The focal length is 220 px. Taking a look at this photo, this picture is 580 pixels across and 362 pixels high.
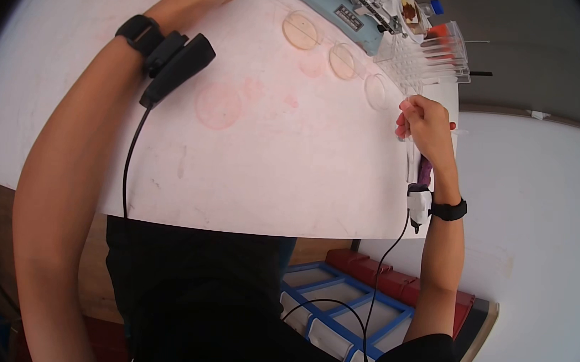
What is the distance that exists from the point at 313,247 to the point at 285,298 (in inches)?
20.01

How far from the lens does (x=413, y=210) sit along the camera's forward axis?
0.31 metres

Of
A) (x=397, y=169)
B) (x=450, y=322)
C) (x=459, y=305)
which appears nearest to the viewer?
(x=450, y=322)

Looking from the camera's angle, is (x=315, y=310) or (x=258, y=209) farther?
(x=315, y=310)

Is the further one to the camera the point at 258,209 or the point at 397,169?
the point at 397,169

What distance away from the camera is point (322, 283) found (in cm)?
111.5

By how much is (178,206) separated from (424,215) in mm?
337

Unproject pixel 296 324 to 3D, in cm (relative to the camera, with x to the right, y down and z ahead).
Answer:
(2.2, 66.9, 86.8)

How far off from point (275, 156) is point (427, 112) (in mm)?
225

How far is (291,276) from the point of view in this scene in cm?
115.7

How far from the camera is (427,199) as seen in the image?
291 millimetres

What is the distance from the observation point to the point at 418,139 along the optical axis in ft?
0.88

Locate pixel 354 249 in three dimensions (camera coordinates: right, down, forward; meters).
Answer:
(0.514, 0.551, 1.650)

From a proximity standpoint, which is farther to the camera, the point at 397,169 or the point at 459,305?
the point at 459,305

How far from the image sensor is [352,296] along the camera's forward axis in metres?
1.00

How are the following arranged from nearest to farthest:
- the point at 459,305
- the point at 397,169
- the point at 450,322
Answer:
the point at 450,322 → the point at 397,169 → the point at 459,305

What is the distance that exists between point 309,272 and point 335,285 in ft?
0.60

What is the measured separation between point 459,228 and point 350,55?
1.078 ft

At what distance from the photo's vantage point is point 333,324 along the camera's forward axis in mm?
730

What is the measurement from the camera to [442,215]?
0.884 feet

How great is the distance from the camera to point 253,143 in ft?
0.77

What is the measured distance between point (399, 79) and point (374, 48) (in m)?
0.11

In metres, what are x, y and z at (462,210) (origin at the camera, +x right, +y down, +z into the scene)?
(0.267, 0.043, 0.259)
